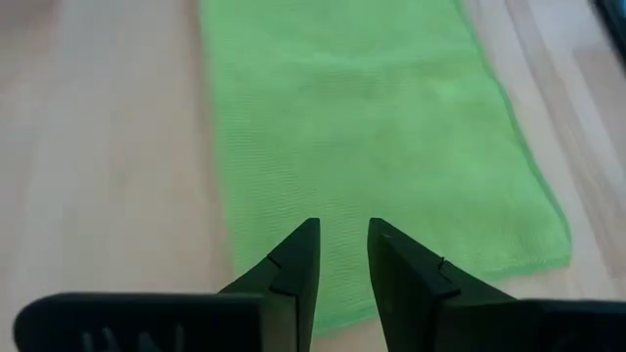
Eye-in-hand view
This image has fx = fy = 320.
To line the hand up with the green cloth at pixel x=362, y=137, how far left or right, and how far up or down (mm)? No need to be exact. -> Right 19 millimeters and up 11 millimeters.
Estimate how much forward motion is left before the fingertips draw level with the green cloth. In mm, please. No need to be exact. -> ~104 millimeters.
